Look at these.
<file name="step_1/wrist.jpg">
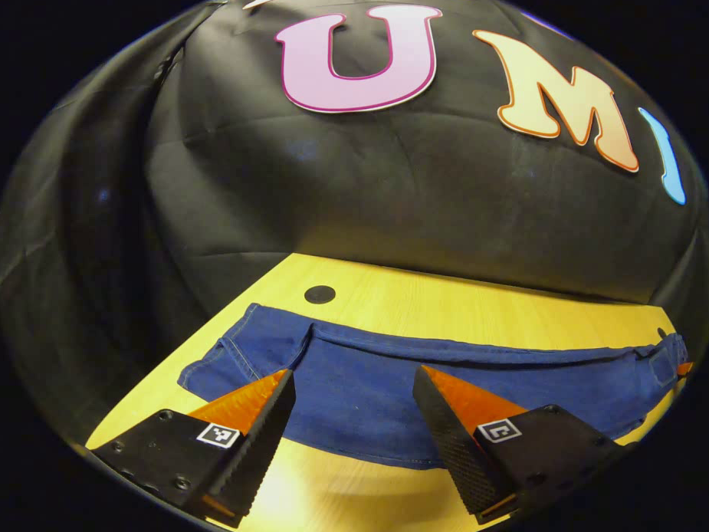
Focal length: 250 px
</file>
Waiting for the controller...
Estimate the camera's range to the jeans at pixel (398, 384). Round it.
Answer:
23 cm
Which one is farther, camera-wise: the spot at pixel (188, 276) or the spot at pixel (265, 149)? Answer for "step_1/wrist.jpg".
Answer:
the spot at pixel (188, 276)
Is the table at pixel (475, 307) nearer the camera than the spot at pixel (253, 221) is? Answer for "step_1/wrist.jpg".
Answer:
yes
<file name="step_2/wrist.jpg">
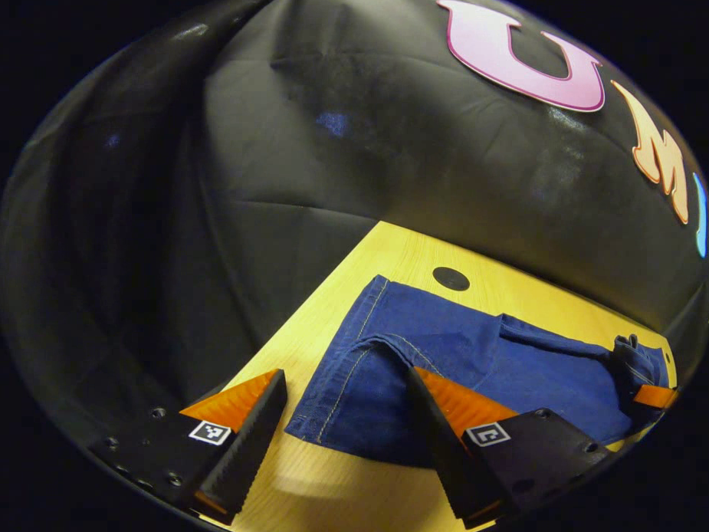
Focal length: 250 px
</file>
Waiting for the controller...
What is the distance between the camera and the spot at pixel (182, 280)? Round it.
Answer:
44 cm
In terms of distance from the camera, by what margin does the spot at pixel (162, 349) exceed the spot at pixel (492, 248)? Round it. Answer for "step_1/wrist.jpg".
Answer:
16 cm
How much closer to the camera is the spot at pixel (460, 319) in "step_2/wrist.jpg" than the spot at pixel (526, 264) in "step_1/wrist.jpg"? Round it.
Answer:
14 cm
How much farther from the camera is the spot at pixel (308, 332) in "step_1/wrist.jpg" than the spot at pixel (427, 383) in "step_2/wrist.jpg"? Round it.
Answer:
19 cm
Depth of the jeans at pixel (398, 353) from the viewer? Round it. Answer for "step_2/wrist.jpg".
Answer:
15 cm
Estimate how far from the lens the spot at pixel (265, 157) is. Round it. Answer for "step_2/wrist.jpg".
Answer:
40 cm
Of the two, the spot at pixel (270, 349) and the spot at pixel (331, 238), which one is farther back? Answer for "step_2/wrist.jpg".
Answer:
the spot at pixel (331, 238)
